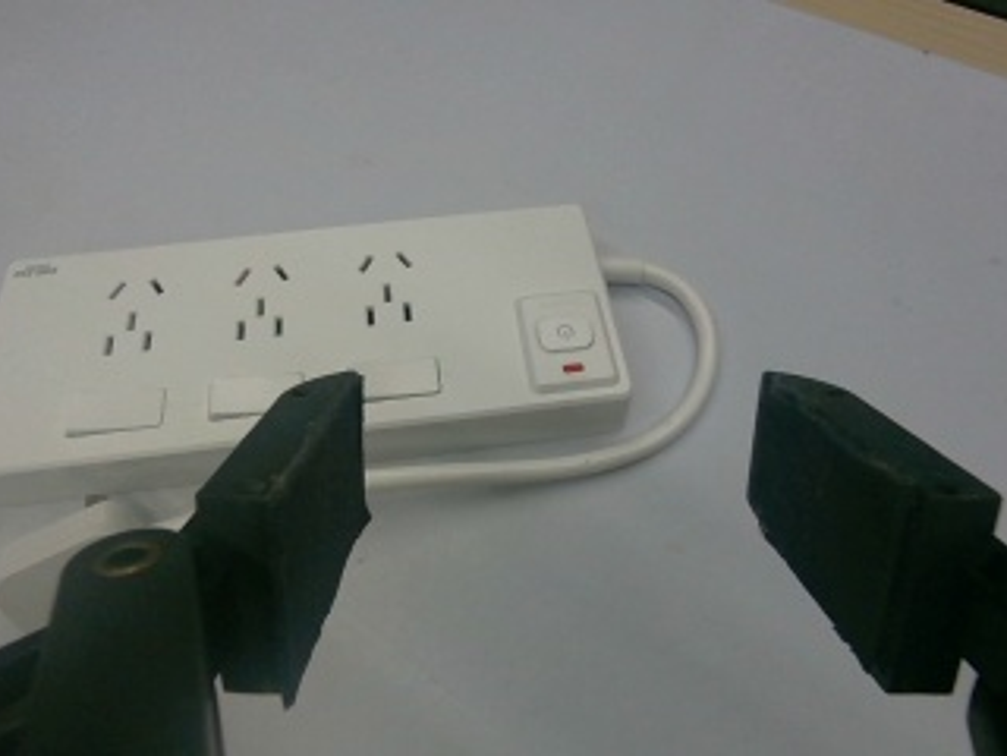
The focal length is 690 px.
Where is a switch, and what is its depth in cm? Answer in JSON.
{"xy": [121, 411], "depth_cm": 21.6}
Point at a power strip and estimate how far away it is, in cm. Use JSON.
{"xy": [152, 341], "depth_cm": 23.0}
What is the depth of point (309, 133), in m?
0.319
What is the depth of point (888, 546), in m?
0.072
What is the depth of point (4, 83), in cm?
33.7
